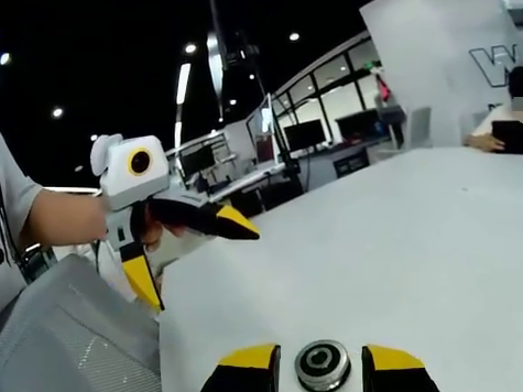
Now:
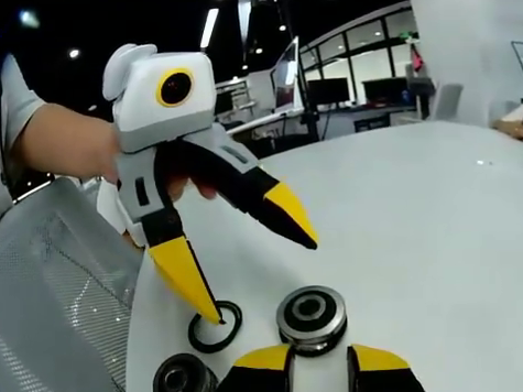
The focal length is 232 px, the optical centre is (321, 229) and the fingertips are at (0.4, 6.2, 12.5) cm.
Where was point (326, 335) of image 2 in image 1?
[335, 378]
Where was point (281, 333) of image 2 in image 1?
[299, 378]
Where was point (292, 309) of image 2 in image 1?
[306, 361]
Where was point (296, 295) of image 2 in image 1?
[308, 349]
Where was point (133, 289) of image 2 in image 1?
[157, 356]
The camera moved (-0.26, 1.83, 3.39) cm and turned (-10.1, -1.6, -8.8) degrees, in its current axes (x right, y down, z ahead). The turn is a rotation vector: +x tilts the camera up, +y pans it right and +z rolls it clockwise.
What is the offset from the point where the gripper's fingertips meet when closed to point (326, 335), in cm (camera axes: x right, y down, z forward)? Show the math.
Match in image 1: (335, 378)
Lens distortion: too large to triangulate
Depth ~ 11.7 cm
Right of the camera ~ 0.3 cm
Down from the camera ~ 5.8 cm
From the fingertips = (right, down, depth) - fingertips = (0.3, 5.8, 11.7) - (0.4, 6.2, 12.5) = (-0.1, -0.4, -0.8) cm
Between the fingers? yes
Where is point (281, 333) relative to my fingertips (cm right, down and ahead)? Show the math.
Match in image 1: (299, 378)
Lens distortion: too large to triangulate
Depth ~ 13.2 cm
Right of the camera ~ -2.5 cm
Down from the camera ~ 6.4 cm
From the fingertips = (right, down, depth) - fingertips = (-2.5, 6.4, 13.2) - (0.4, 6.2, 12.5) = (-2.9, 0.2, 0.7) cm
Between the fingers? maybe
